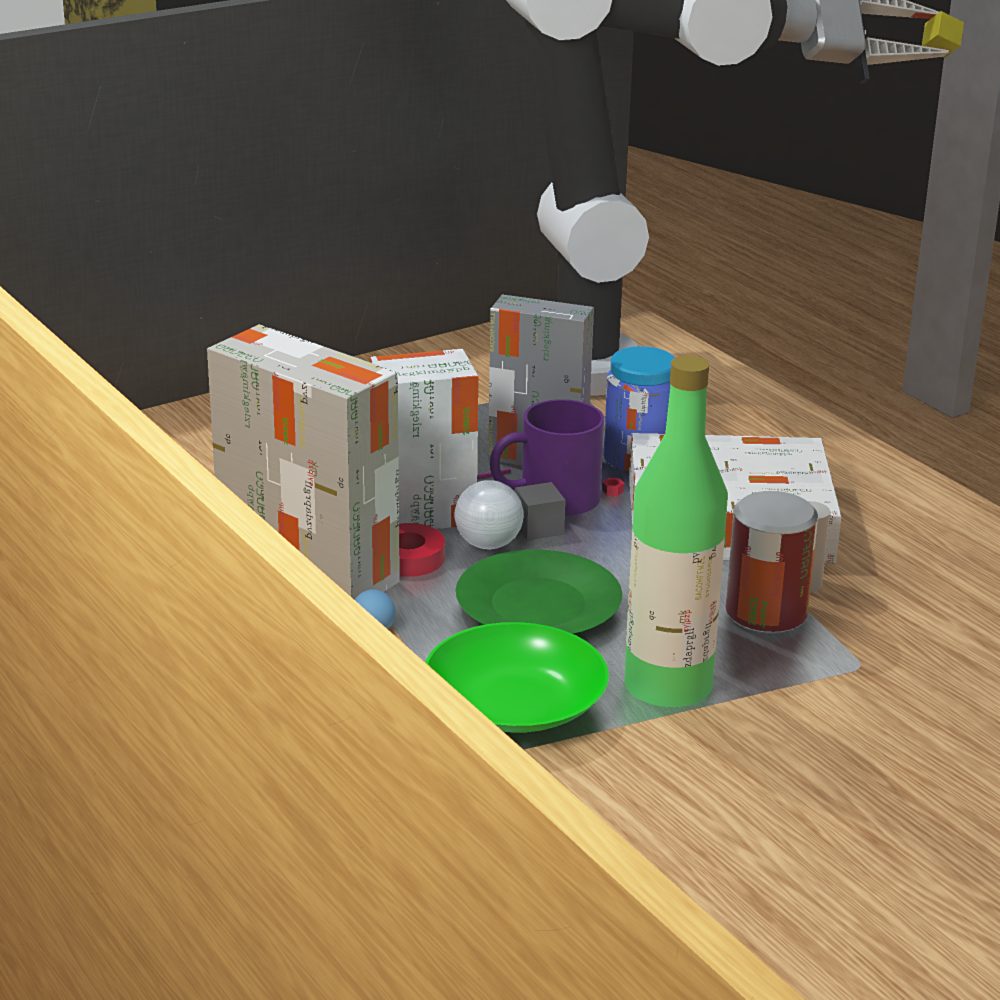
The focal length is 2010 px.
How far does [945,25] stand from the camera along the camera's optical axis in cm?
218.1

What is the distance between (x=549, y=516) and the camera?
75.91 inches

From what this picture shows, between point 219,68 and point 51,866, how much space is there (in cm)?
84.9

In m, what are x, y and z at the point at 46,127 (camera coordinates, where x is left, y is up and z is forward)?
(0.446, 0.366, 1.971)

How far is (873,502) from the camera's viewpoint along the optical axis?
2.012 m

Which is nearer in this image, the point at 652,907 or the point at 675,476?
the point at 652,907

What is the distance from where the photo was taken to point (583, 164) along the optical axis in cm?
210.1

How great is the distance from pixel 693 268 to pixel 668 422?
336.4 centimetres

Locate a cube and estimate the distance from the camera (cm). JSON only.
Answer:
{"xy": [943, 32], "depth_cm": 217.7}

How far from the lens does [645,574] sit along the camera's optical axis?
1.641 m

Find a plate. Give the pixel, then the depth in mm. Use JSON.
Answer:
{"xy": [539, 590], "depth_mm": 1844}

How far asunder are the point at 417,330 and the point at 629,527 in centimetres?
49.1

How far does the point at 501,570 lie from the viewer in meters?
1.862

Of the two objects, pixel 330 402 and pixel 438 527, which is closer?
pixel 330 402

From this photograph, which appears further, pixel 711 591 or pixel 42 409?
pixel 711 591

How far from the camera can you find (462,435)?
1.906 metres

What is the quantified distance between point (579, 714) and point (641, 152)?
4.202 meters

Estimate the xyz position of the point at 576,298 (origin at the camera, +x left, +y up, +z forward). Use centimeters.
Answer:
(-8.3, 21.9, 218.3)

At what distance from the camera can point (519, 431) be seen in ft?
6.722
